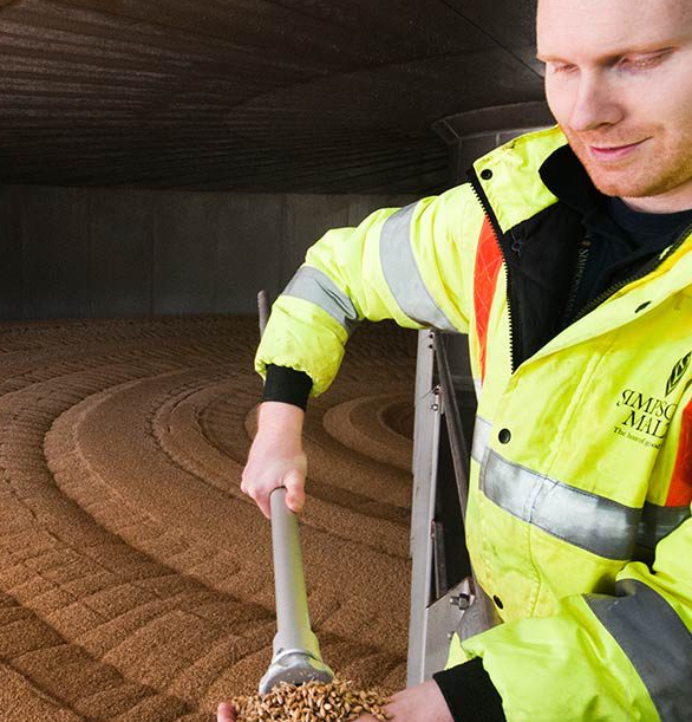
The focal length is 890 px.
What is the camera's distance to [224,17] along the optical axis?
462 cm

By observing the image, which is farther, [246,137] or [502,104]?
[246,137]

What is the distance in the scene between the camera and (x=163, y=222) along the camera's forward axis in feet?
47.2

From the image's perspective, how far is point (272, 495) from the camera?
157 cm

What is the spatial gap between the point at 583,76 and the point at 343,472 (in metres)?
4.89

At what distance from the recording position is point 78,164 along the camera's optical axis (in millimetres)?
11119

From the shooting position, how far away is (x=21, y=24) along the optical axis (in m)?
4.72

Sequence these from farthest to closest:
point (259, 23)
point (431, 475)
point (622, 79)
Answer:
point (259, 23) > point (431, 475) > point (622, 79)

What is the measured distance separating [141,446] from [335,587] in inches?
101

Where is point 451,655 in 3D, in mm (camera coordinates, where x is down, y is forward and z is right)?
(534, 1637, 192)

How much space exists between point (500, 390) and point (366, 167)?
11.5 meters

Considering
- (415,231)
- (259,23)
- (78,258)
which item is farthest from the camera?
(78,258)

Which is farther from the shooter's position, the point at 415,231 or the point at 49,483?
the point at 49,483

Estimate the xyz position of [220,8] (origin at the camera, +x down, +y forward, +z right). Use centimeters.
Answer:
(-177, 446, -63)

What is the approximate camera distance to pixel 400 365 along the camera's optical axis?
33.3 ft

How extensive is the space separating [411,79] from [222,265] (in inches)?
358

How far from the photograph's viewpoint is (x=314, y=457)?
6103 mm

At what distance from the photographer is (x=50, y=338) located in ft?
37.8

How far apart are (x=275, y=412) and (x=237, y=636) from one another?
2.25 m

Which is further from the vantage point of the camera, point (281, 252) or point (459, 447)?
point (281, 252)

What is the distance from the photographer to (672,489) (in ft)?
3.62

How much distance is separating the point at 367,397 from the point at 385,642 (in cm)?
466

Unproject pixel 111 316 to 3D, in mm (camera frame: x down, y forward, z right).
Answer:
(-710, 14099, -3698)
